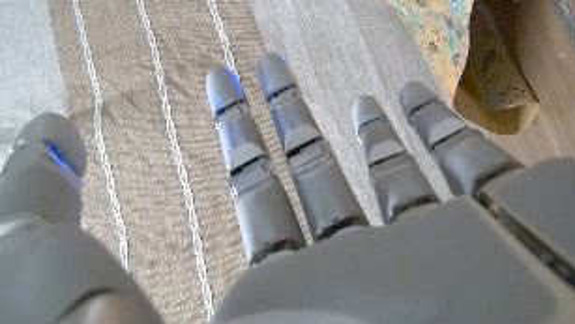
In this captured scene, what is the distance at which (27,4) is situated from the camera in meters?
0.708

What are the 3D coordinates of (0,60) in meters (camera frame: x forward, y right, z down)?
(0.704, -0.489, -0.161)

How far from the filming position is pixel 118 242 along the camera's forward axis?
23.27 inches

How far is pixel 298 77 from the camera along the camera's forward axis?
1.851 ft

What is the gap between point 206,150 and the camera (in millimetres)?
578

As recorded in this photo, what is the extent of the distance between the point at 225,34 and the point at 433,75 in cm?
29.9

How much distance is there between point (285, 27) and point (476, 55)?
11.54 inches

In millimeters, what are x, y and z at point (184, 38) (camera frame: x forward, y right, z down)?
(620, -156, -174)

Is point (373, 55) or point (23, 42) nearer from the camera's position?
point (373, 55)

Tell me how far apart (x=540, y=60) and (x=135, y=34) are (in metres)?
0.557

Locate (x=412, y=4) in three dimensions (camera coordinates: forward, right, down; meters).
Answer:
(0.324, 0.101, -0.117)

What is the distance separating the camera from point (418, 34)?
0.346 meters

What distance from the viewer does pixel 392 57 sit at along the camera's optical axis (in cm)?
53.6

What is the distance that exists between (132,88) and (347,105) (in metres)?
0.327

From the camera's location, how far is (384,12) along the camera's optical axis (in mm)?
547

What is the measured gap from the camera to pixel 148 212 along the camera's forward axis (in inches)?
23.09

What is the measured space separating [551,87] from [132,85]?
54.3 cm

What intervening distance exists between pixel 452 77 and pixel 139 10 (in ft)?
1.738

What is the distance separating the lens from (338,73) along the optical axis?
0.550 m
